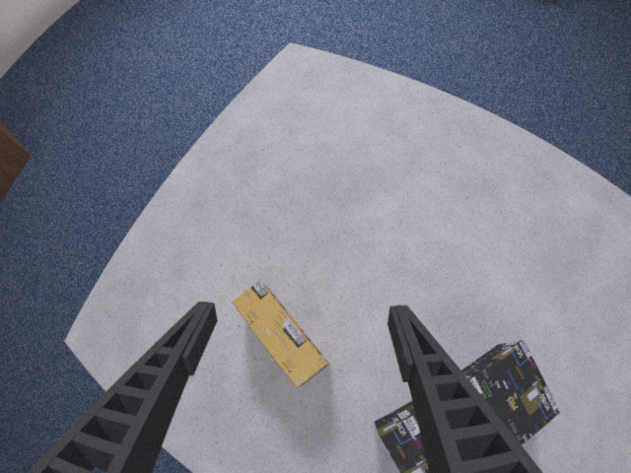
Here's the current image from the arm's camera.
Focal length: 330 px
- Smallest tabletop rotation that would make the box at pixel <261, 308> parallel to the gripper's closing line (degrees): 50°
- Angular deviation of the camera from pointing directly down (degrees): 22°
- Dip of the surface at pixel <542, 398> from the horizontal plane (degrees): 0°
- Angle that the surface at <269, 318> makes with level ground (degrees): 0°
